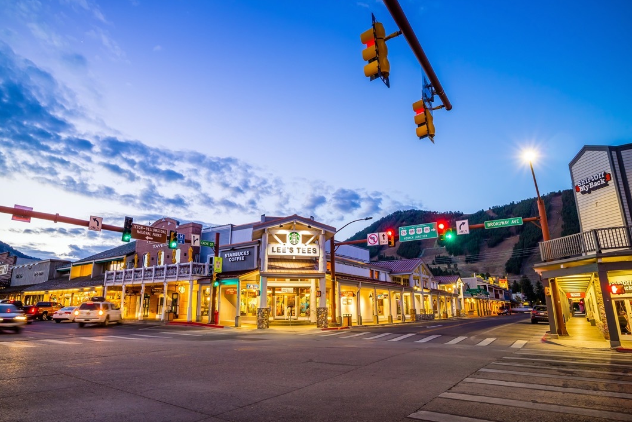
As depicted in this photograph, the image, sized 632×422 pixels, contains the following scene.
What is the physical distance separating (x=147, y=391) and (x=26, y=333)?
19031mm

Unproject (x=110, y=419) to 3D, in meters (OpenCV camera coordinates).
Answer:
(-3.21, 3.26, 5.36)

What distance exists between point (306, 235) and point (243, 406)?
26.3 metres

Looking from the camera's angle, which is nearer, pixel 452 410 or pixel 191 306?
pixel 452 410

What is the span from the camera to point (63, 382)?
7.77 metres

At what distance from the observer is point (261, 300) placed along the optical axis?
2975cm

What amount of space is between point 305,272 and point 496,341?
15.9m

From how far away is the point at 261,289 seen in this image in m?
30.0

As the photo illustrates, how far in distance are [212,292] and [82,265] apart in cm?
3465

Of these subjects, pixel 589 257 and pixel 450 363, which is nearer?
pixel 450 363

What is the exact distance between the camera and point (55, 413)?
18.3 feet

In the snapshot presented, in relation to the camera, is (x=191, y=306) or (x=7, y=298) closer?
(x=191, y=306)

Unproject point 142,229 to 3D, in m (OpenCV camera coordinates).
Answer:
(-11.52, 1.25, 22.92)

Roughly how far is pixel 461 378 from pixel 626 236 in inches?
633

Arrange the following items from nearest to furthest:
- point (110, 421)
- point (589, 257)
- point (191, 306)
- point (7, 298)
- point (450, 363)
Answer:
point (110, 421) < point (450, 363) < point (589, 257) < point (191, 306) < point (7, 298)

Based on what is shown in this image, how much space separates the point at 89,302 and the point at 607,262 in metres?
34.2

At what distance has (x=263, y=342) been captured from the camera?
57.0ft

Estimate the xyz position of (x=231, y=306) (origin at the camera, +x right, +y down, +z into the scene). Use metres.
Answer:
(-8.69, 9.81, 35.73)

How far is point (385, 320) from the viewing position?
4332cm

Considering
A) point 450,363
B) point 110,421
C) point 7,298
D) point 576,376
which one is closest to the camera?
point 110,421

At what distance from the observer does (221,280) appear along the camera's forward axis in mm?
31949

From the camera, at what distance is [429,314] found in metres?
50.1

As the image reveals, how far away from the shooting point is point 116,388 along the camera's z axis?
7.31 m
